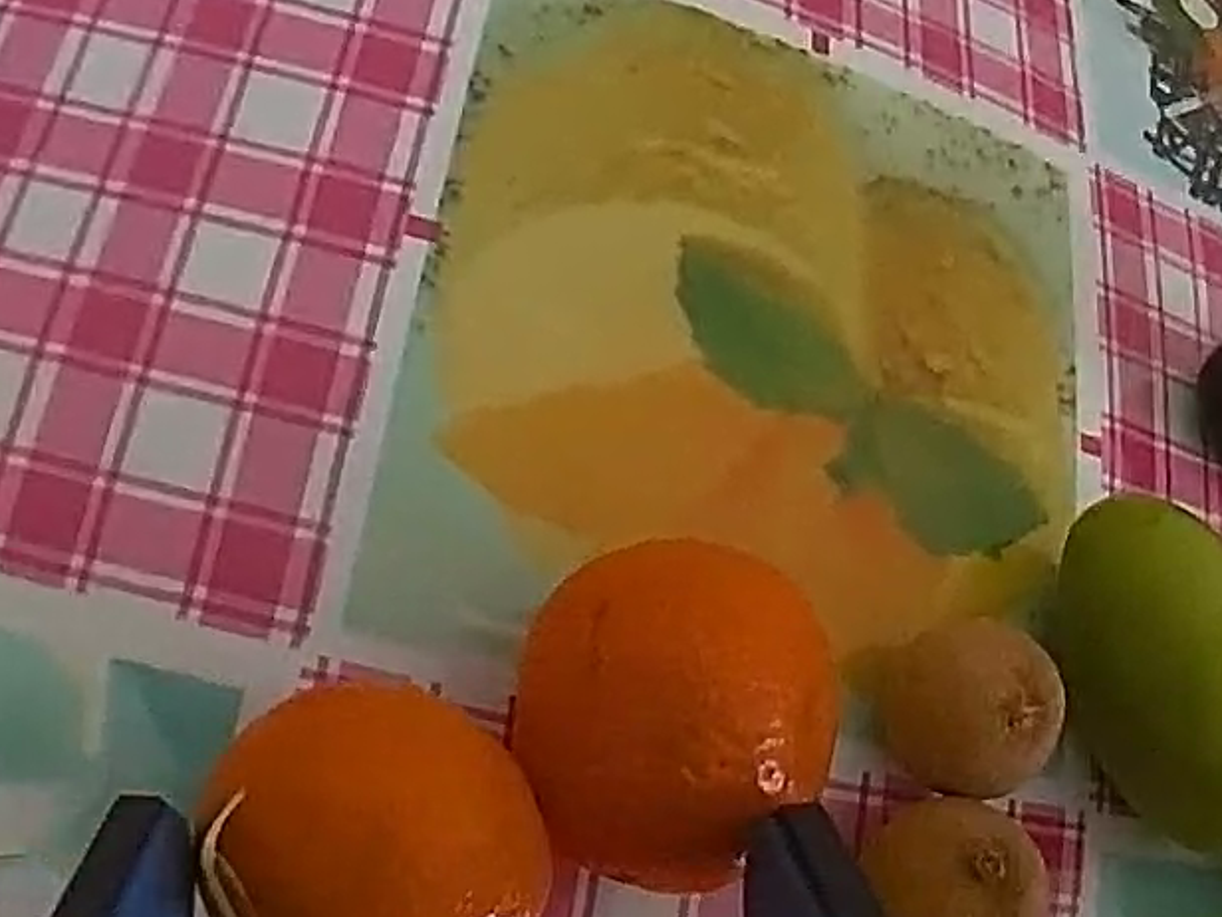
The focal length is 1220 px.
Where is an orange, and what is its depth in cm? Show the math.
Position in the image: (683, 693)
Edge pixels: (654, 885), (697, 538)
Size in the image = sqrt((697 - 654)^2 + (885 - 538)^2) = 350 px
Physical size ≈ 3.7 cm
Distance = focal length * physical size / size in the image = 1220 * 3.7 / 350 = 12.9 cm
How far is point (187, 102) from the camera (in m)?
0.17
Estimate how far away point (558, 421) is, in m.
0.16
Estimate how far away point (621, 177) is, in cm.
17.7
